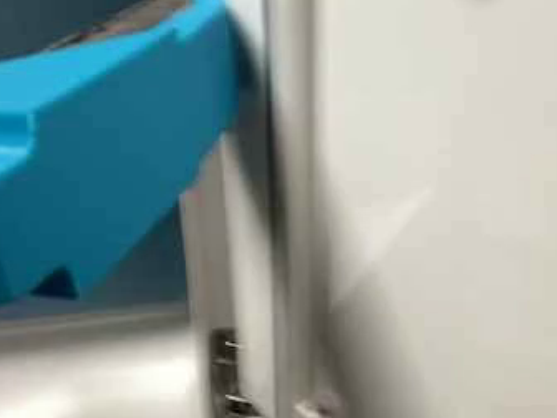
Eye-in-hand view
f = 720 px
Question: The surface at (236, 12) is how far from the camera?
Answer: 18 centimetres

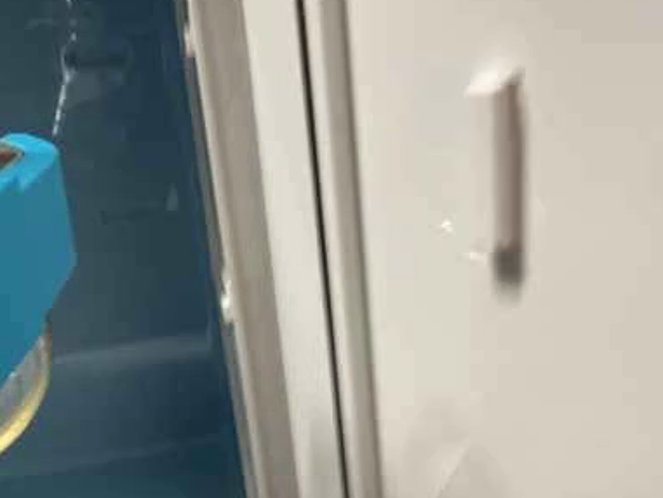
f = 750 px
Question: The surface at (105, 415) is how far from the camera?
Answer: 46 centimetres

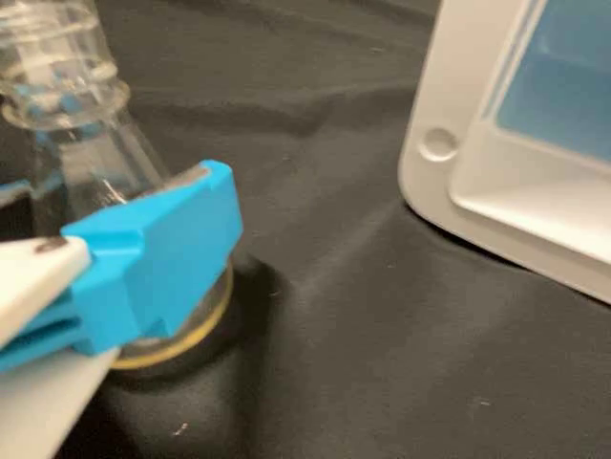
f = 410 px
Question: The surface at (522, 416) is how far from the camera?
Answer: 17 centimetres

